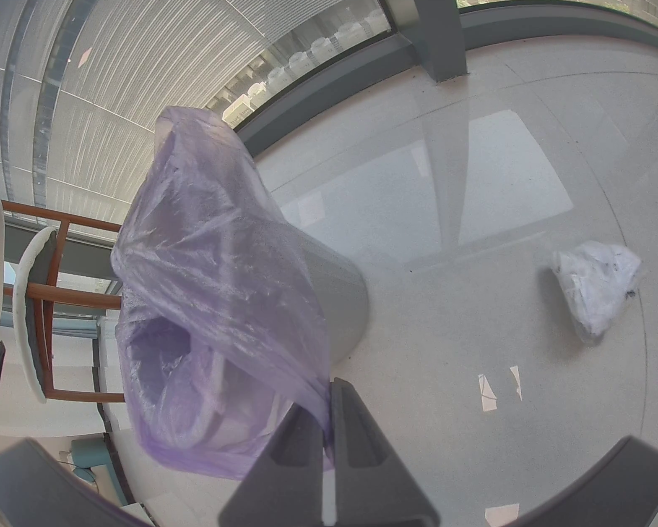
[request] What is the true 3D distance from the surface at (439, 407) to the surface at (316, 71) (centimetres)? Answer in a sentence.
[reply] A string stretched from the surface at (439, 407) to the surface at (316, 71) would measure 62.4 centimetres.
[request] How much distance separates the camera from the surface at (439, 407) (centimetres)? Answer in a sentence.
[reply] The surface at (439, 407) appears at a camera distance of 21.9 centimetres.
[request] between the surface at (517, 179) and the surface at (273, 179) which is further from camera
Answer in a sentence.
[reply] Between the surface at (517, 179) and the surface at (273, 179), the object deeper in the scene is the surface at (273, 179).
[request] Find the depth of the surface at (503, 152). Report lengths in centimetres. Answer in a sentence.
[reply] The surface at (503, 152) is at a depth of 23.0 centimetres.
